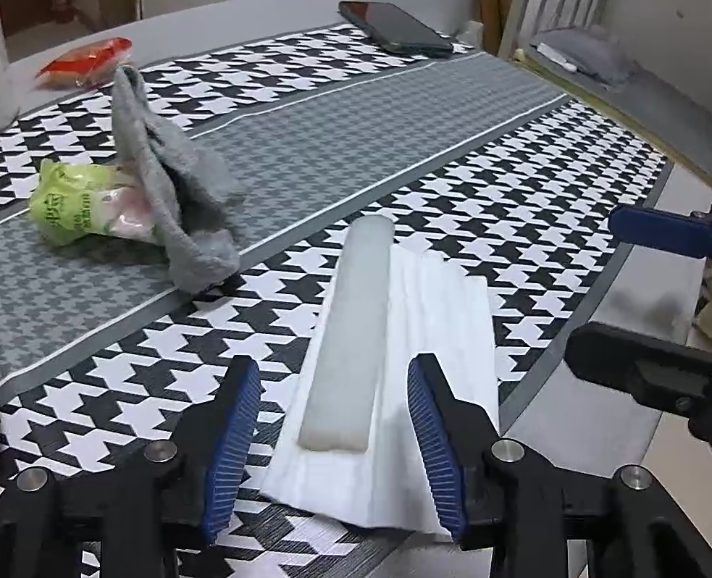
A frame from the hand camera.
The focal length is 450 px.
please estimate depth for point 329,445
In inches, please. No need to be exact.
6 in
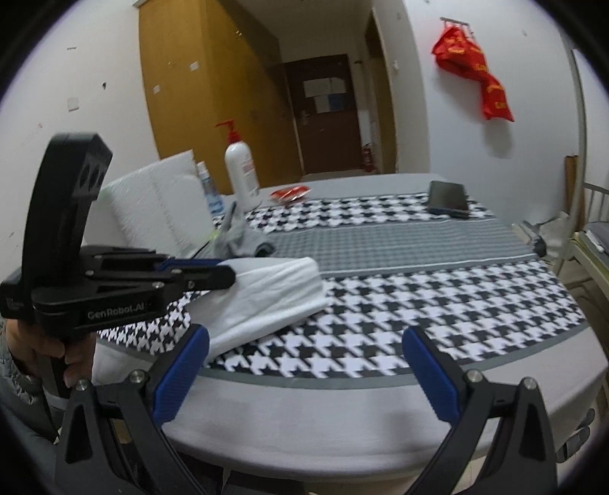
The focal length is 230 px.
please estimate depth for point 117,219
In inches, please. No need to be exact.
8 in
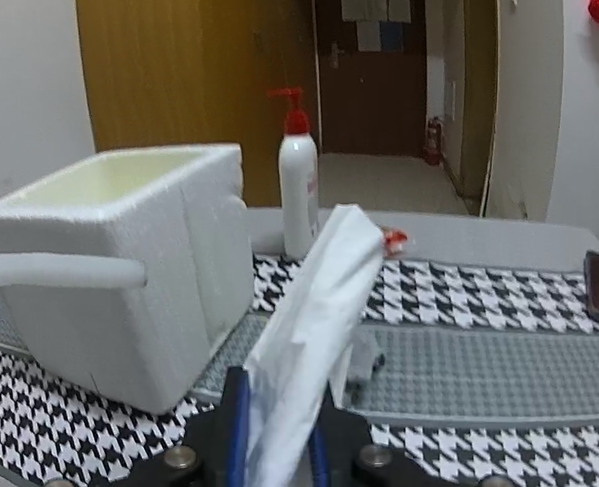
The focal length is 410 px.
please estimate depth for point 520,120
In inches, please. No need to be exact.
59 in
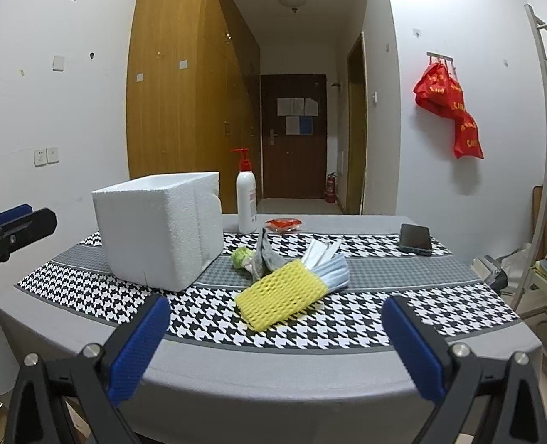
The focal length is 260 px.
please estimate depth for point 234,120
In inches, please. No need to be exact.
95 in
